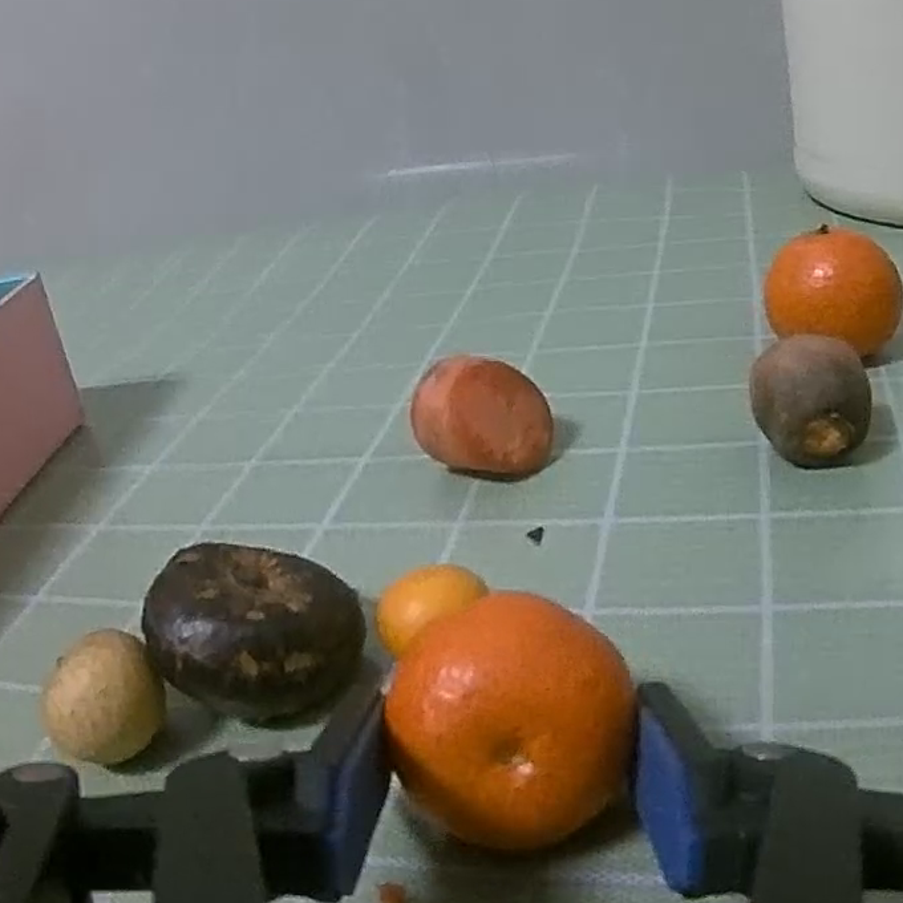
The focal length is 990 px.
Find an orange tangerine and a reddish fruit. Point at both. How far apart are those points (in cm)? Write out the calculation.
Orange tangerine: at (509, 717), depth ≈ 12.2 cm
Reddish fruit: at (480, 416), depth ≈ 24.6 cm
Gap in the image plane ≈ 4.6 cm
Depth gap = 24.6 − 12.2 = 12.4 cm
Total distance = √(gap in the image plane² + depth gap²) = √(4.6² + 12.4²) = 13.2 cm
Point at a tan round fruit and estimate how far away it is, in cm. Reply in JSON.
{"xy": [102, 696], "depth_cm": 17.2}
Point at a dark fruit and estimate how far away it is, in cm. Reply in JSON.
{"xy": [252, 631], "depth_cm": 17.8}
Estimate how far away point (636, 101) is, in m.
0.496
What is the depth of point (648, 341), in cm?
31.5
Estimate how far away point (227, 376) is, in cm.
34.9
